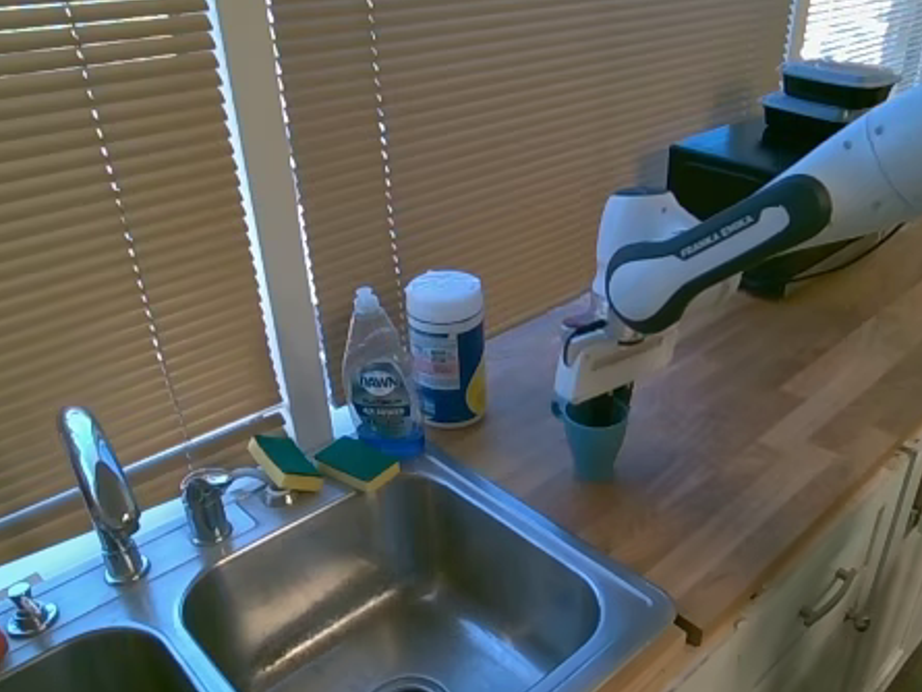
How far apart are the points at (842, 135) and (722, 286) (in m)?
0.213
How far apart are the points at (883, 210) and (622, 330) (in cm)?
34.3
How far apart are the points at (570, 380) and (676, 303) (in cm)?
19.8
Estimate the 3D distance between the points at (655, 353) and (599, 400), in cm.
10.2
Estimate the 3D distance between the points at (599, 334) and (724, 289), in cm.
16.8
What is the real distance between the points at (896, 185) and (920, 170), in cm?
2.3
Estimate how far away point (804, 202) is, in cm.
76.5
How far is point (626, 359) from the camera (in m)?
1.067
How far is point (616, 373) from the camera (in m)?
1.063
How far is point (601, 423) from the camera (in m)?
1.100
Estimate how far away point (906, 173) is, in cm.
72.8
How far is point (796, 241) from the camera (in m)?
0.781
